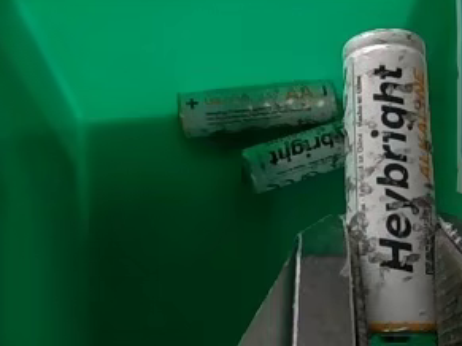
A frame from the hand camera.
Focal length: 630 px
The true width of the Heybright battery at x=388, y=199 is 0.5 inches.
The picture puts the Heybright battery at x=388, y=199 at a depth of 3.8 inches.
